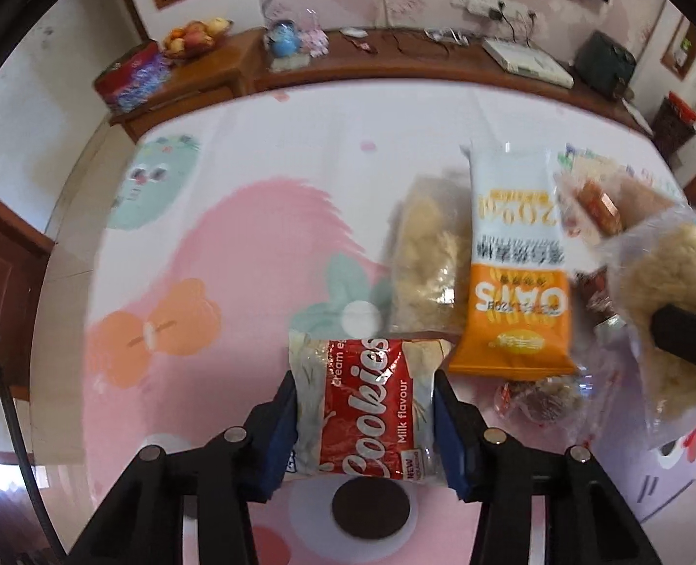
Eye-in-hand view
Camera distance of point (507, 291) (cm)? about 10.6 centimetres
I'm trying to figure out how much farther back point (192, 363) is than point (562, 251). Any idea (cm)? about 5.5 centimetres
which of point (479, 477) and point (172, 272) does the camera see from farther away point (172, 272)
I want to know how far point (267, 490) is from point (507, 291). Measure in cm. about 10.7 centimetres
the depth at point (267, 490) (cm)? about 6.3 centimetres
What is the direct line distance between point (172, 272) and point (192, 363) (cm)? about 6.6 centimetres
